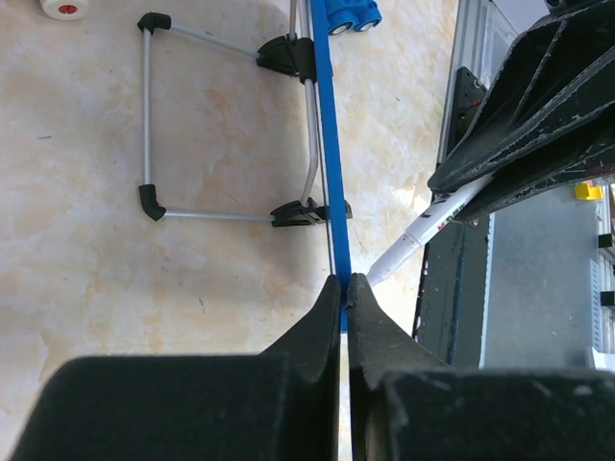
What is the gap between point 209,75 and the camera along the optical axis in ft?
1.147

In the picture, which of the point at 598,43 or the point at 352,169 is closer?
the point at 598,43

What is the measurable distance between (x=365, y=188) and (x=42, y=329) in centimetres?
29.8

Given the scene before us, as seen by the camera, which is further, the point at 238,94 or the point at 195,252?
the point at 238,94

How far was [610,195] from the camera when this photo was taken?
90.8 cm

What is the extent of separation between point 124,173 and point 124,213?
0.093ft

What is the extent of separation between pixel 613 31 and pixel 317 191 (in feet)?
0.918

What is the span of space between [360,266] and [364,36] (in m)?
0.271

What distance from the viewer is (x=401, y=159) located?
47.9 cm

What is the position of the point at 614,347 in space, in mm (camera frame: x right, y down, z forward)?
(601, 229, 754)

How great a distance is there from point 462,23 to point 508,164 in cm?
58.1

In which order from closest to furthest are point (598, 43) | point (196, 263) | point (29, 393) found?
1. point (598, 43)
2. point (29, 393)
3. point (196, 263)

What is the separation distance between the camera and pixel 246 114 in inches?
14.32

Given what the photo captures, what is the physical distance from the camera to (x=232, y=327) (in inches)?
12.66

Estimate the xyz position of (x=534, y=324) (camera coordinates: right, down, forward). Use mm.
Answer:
(339, 140, 588)

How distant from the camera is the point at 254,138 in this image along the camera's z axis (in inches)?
14.31

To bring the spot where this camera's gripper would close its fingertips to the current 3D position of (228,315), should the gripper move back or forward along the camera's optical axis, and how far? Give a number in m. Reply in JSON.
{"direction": "forward", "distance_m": 0.173}

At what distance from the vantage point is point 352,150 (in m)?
0.433

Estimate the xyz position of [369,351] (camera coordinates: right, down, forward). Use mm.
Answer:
(12, 24, 80)

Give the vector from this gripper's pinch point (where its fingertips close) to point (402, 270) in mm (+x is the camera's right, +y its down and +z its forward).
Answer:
(89, 24, 296)

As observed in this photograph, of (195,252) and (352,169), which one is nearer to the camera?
(195,252)

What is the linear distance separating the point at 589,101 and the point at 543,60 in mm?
33

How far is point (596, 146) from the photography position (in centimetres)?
13.3

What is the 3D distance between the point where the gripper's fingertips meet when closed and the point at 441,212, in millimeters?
50

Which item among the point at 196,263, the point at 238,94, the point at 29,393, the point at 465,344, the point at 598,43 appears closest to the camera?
the point at 598,43

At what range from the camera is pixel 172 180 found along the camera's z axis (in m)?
0.315

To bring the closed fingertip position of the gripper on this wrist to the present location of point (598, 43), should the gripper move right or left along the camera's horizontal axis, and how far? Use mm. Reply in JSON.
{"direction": "right", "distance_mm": 90}
